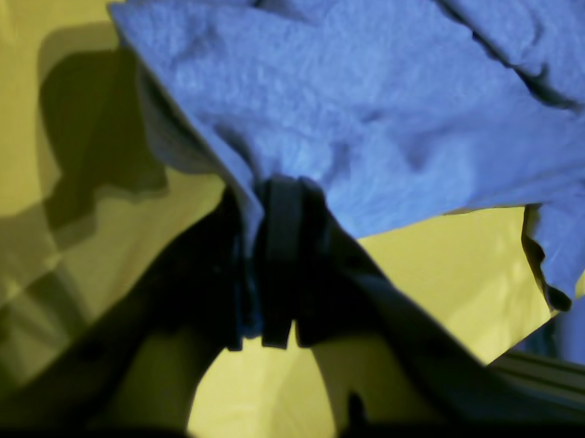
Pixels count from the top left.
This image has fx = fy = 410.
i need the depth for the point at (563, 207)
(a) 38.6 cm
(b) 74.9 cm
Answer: (a)
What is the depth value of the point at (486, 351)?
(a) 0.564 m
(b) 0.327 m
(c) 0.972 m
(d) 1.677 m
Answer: (b)
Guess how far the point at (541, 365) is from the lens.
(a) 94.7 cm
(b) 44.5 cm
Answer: (b)
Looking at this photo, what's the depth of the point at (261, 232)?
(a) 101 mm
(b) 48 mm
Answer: (a)
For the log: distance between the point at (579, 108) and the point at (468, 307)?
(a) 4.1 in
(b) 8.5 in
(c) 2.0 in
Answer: (b)
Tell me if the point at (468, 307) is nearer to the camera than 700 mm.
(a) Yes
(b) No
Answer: (a)
